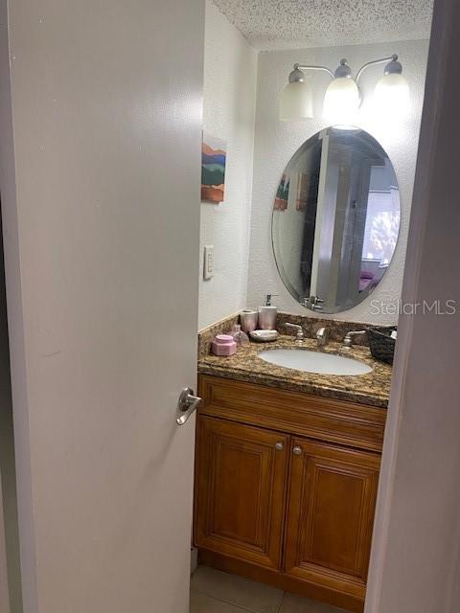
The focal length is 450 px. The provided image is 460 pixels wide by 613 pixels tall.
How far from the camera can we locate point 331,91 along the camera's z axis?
1766 mm

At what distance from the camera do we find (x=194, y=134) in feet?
3.68

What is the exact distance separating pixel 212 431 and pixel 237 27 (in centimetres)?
156

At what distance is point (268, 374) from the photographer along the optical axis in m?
1.58

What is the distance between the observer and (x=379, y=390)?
1471mm

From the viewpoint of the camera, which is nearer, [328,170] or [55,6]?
[55,6]

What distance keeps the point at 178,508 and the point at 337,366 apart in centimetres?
87

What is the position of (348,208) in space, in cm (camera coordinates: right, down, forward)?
(51, -42, 192)

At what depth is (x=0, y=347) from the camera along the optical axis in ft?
2.35

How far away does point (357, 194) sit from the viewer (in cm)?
190

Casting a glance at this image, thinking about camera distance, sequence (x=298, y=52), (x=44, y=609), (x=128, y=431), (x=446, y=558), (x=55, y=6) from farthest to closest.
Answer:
(x=298, y=52), (x=128, y=431), (x=44, y=609), (x=55, y=6), (x=446, y=558)

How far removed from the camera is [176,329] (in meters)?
1.14

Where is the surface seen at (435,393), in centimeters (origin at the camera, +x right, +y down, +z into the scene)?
(18, 7, 39)

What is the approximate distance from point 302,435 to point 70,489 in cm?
92

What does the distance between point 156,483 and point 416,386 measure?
0.91 meters

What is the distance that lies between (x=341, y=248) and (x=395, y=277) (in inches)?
10.1

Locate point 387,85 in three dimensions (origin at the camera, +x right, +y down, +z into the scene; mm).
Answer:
(592, -830, 1689)

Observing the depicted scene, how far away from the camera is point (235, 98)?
1.83m

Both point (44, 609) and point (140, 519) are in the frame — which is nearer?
point (44, 609)

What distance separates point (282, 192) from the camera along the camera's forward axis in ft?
6.66

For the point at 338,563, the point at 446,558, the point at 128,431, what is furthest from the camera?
the point at 338,563

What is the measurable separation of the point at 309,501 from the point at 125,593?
746mm

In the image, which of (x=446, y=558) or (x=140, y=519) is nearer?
(x=446, y=558)
